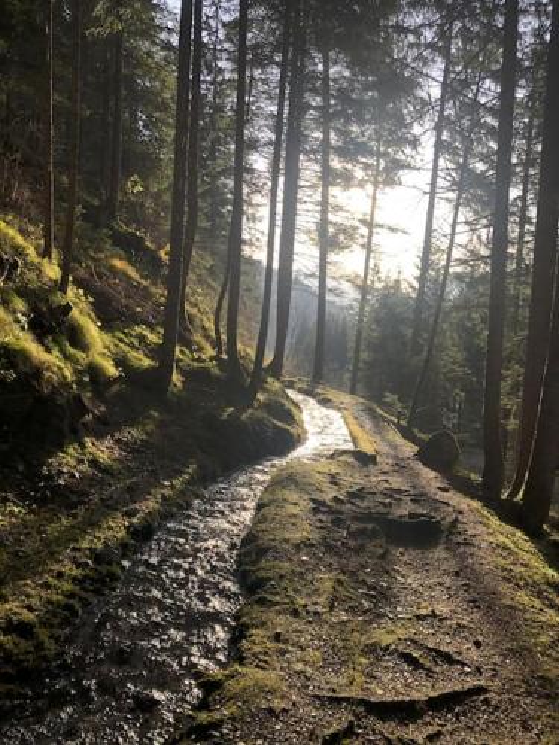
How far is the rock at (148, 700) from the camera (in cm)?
477.9
